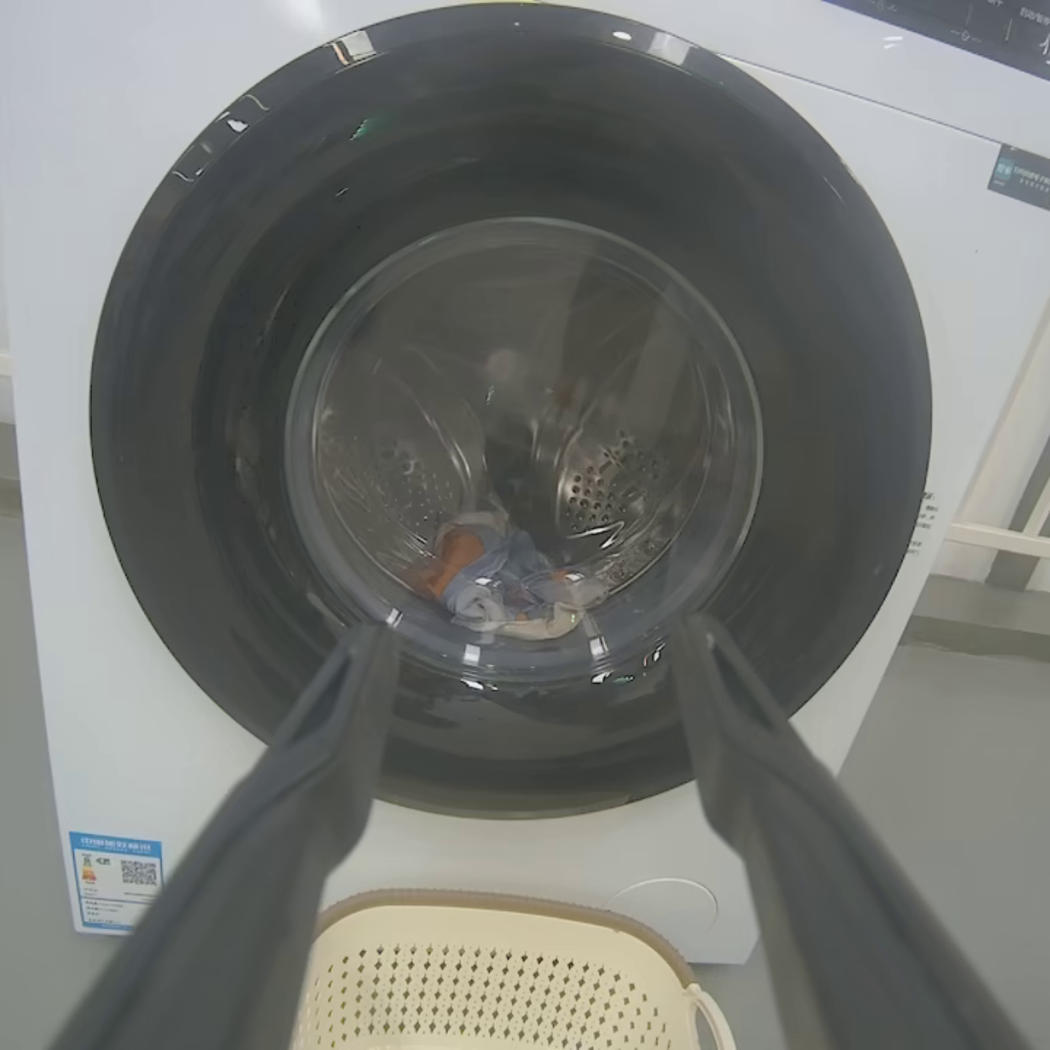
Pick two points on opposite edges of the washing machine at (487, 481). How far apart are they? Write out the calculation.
True size: about 57.2 cm
Edges: (22, 481), (966, 481)
Size in pixels = 966 - 22 = 944 px
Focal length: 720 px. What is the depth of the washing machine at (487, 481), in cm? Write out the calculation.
Depth = focal length * true size / size in pixels = 720 * 57.2 / 944 = 43.6 cm
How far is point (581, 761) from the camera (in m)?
0.49
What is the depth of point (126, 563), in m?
0.40
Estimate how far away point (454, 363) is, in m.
0.43
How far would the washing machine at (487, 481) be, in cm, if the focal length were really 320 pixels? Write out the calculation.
Depth = focal length * true size / size in pixels = 320 * 57.2 / 944 = 19.4 cm
